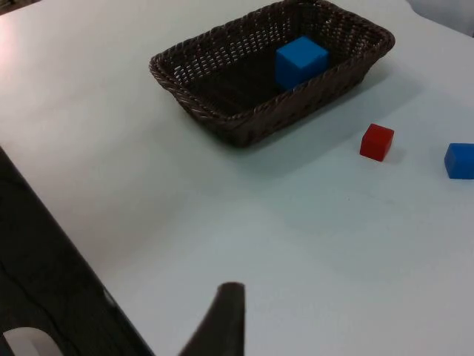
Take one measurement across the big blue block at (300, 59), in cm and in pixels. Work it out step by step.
Physical size ≈ 7.1 cm
Opposite edges: (275, 73), (324, 48)
Size in the image = √((324 − 275)² + (73 − 48)²) = 55 px
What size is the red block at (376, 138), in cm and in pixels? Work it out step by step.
Physical size ≈ 4.1 cm
Opposite edges: (371, 158), (381, 126)
Size in the image = √((381 − 371)² + (158 − 126)²) = 34 px
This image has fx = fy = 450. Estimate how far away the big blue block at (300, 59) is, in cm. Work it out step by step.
Depth = focal length × physical size ÷ size in the image = 450 × 7.1 ÷ 55 = 58.1 cm
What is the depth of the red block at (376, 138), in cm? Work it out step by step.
Depth = focal length × physical size ÷ size in the image = 450 × 4.1 ÷ 34 = 54.3 cm
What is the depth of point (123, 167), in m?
0.56
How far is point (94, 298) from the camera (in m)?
1.31
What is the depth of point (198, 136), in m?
0.59
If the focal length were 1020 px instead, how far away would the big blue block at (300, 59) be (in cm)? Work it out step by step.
Depth = focal length × physical size ÷ size in the image = 1020 × 7.1 ÷ 55 = 131.7 cm
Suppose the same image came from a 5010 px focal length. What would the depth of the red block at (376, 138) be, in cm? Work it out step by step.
Depth = focal length × physical size ÷ size in the image = 5010 × 4.1 ÷ 34 = 604.1 cm
